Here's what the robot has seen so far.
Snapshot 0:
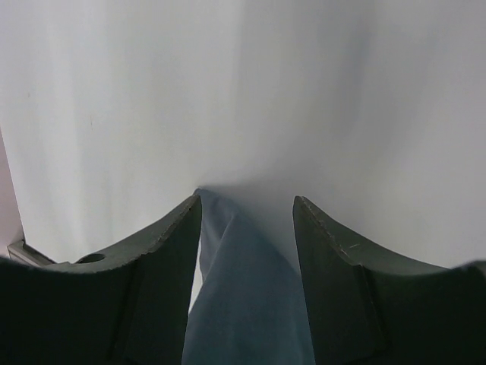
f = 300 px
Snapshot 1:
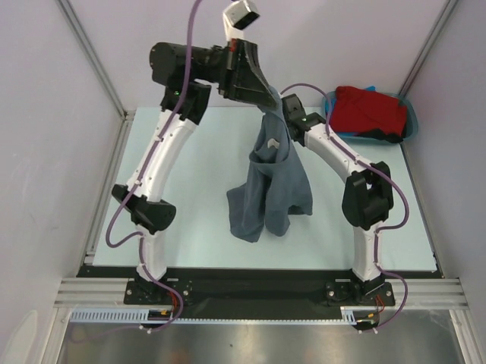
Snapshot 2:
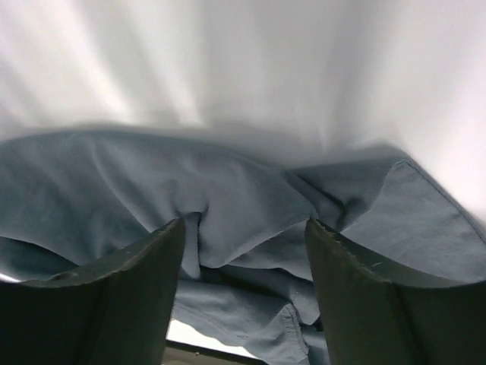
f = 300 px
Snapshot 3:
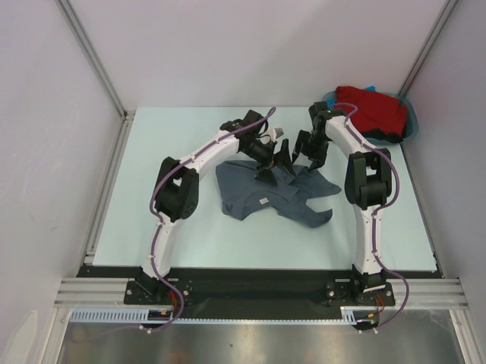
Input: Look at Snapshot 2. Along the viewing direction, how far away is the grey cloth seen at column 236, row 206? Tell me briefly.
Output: Roughly 15.4 cm from the viewpoint.
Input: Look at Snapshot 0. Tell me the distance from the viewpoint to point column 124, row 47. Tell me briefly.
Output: About 35.0 cm.
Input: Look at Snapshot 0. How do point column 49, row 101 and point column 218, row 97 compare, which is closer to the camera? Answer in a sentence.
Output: The nearer one is point column 218, row 97.
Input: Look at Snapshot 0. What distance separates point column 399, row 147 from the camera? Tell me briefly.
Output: Approximately 24.8 cm.
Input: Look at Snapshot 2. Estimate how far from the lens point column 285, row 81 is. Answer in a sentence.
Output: The depth is 12.3 cm.
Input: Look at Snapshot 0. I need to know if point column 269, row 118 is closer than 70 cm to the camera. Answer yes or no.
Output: Yes
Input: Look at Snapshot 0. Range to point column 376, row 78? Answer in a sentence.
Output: I'd say 24.3 cm.
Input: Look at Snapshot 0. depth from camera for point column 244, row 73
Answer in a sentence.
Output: It's roughly 29.2 cm from the lens.
